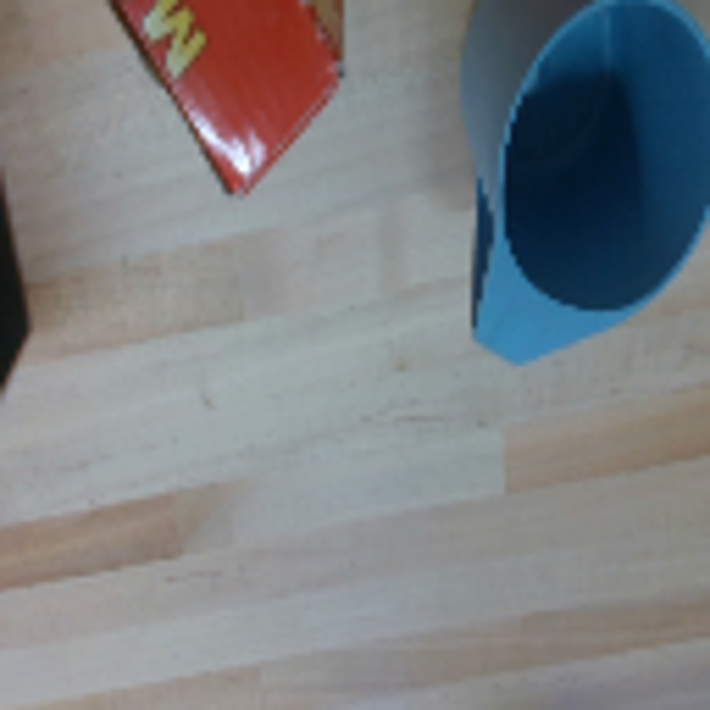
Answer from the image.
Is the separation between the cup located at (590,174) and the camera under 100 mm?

no

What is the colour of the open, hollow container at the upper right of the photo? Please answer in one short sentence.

The container is blue.

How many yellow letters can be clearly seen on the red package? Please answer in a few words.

One letter

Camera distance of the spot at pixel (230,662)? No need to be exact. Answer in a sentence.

The spot at pixel (230,662) sits about 446 mm away.

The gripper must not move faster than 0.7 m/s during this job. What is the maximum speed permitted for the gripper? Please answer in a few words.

0.7 m/s

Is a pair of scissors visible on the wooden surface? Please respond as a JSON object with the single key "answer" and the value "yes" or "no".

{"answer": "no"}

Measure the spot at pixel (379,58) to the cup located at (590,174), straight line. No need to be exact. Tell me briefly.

Somewhere around 107 mm.

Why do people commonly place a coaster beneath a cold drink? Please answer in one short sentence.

A coaster protects the table from moisture that forms on the outside of the glass.

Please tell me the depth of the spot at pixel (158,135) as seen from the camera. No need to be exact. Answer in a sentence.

The camera is 326 mm from the spot at pixel (158,135).

